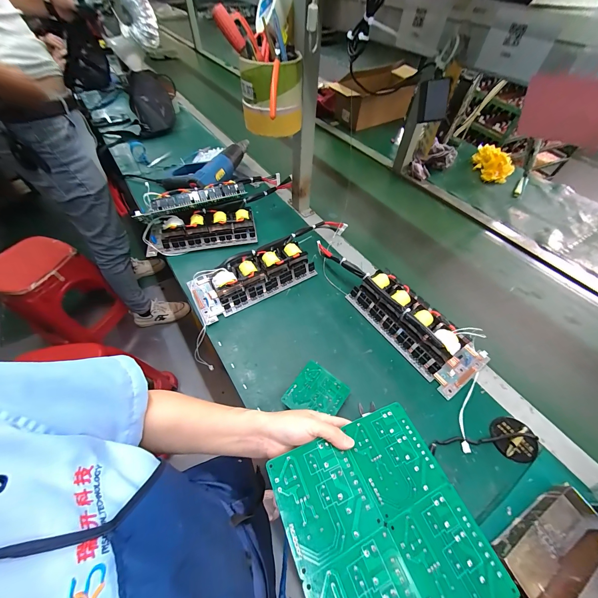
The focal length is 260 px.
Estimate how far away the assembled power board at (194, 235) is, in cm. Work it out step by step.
Endpoints: (143, 240), (254, 222)
Actual size ~ 30.5 cm
Size in pixels = sqrt((254 - 143)**2 + (240 - 222)**2) = 112 px
Depth = focal length * actual size / size in pixels = 260 * 30.5 / 112 = 70.8 cm
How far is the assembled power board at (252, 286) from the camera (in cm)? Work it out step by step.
Endpoints: (193, 304), (305, 251)
Actual size ~ 29.8 cm
Size in pixels = sqrt((305 - 193)**2 + (304 - 251)**2) = 124 px
Depth = focal length * actual size / size in pixels = 260 * 29.8 / 124 = 62.5 cm
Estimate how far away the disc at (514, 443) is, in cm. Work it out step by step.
Endpoints: (493, 419), (534, 460)
Actual size ~ 9.7 cm
Size in pixels = sqrt((534 - 493)**2 + (460 - 419)**2) = 58 px
Depth = focal length * actual size / size in pixels = 260 * 9.7 / 58 = 43.5 cm
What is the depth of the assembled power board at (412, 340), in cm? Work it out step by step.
Endpoints: (365, 276), (470, 380)
Actual size ~ 31.5 cm
Size in pixels = sqrt((470 - 365)**2 + (380 - 276)**2) = 148 px
Depth = focal length * actual size / size in pixels = 260 * 31.5 / 148 = 55.3 cm
